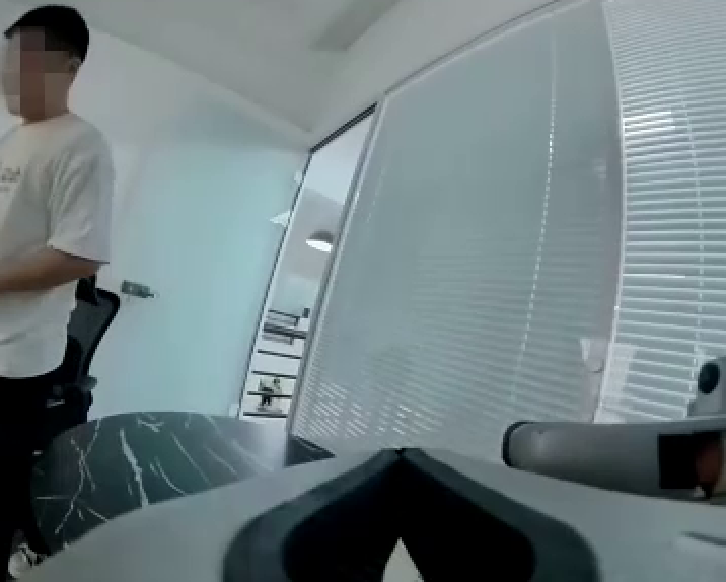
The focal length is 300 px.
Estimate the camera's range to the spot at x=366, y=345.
approximately 106.4 cm

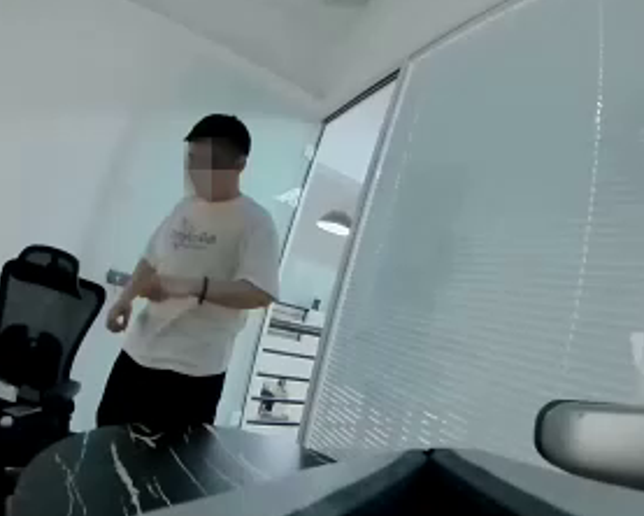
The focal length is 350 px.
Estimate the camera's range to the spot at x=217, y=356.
approximately 117.6 cm

